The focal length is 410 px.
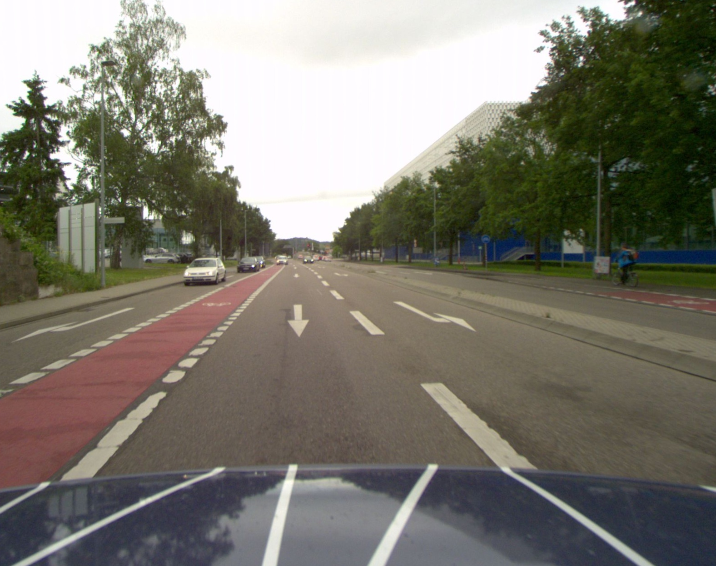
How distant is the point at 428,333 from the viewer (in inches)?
359

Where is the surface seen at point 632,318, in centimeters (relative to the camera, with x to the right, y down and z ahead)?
(717, 89, 1254)

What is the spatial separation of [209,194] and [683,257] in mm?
50573

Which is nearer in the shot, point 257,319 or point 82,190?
point 257,319

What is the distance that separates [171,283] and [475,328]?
17.9 metres

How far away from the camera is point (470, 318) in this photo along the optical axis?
11.0m

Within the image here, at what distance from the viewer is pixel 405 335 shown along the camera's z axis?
883 cm

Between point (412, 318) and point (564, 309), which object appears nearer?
point (412, 318)

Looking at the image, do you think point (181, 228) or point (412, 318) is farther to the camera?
point (181, 228)

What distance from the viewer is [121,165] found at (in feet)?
90.8

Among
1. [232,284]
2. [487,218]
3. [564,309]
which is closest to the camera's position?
[564,309]

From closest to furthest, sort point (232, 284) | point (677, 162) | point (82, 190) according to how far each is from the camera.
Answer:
point (677, 162)
point (232, 284)
point (82, 190)

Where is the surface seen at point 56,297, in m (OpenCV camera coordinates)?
(-10.78, 0.55, 13.25)

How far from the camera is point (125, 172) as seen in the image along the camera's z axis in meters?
27.4

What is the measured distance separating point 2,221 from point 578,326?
14982 mm

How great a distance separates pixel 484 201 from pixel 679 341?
121ft

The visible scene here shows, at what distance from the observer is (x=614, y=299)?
17316 millimetres

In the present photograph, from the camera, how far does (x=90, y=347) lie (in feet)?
23.7

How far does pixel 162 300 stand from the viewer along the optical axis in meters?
14.7

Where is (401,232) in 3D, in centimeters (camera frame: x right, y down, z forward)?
(695, -912, 7508)

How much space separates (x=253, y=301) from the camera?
14347mm

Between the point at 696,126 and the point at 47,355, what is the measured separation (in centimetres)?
2365

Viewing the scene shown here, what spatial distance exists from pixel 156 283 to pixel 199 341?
52.4ft
